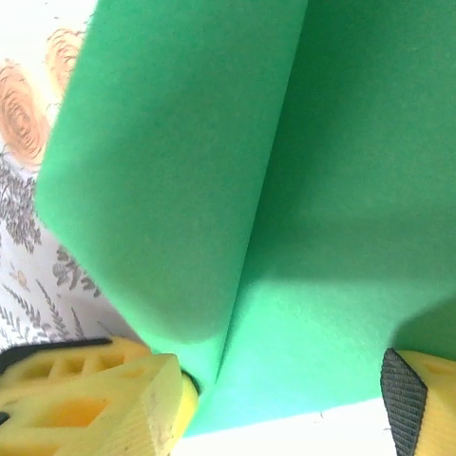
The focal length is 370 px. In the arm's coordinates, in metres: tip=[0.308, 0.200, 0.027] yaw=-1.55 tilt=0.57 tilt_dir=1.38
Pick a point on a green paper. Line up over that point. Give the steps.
Green paper: pixel (424, 109)
Spot straight below the gripper: (312, 337)
Gap right in the picture ≈ 0.024 m
Gap up in the picture ≈ 0.062 m
Picture right, in the arm's axes = (cos(yaw), sin(yaw)) = (cos(-1.55), sin(-1.55)) = (0.021, -1.000)
Picture up, in the arm's axes = (-sin(yaw), cos(yaw)) = (1.000, 0.021)
Move = gap right × picture right + gap up × picture up = 0.024 × (0.021, -1.000) + 0.062 × (1.000, 0.021) = (0.063, -0.023) m
New position = tip + move = (0.308, 0.200) + (0.063, -0.023) = (0.371, 0.177) m
Length of the move = √(0.063² + (-0.023)²) = 0.067 m
Lined up before moving (within 0.02 m)? 0.067 ≥ 0.02, so no
